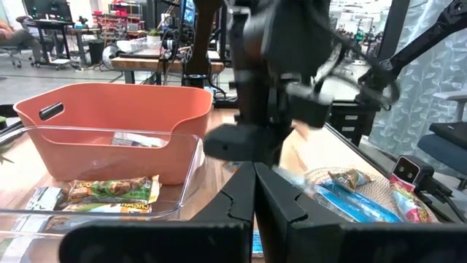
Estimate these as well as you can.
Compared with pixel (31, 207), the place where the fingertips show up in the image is higher.
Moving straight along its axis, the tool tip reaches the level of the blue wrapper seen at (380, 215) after 14.8 centimetres.
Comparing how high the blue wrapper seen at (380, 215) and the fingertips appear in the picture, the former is lower.
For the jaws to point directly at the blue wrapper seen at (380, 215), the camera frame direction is down.
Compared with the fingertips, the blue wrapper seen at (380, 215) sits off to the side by 17.3 centimetres to the right.
